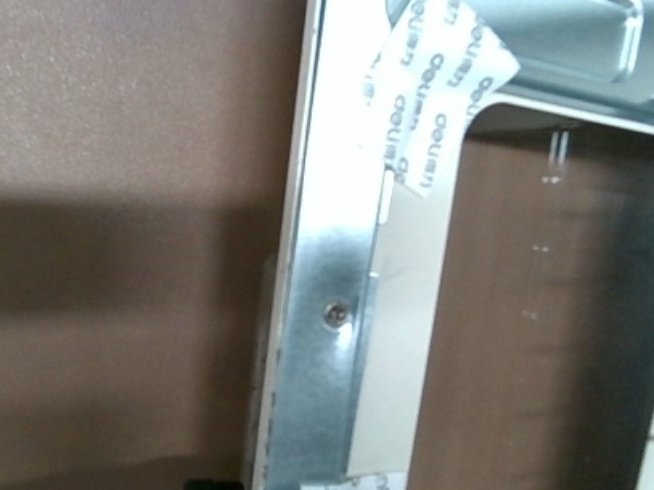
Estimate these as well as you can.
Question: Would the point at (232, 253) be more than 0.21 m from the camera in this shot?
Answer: No.

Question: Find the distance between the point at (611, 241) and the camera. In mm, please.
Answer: 232

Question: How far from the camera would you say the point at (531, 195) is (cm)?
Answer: 21.3

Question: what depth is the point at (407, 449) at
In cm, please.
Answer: 13.9

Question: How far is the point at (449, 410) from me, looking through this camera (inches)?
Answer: 8.2

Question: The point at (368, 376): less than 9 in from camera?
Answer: Yes.

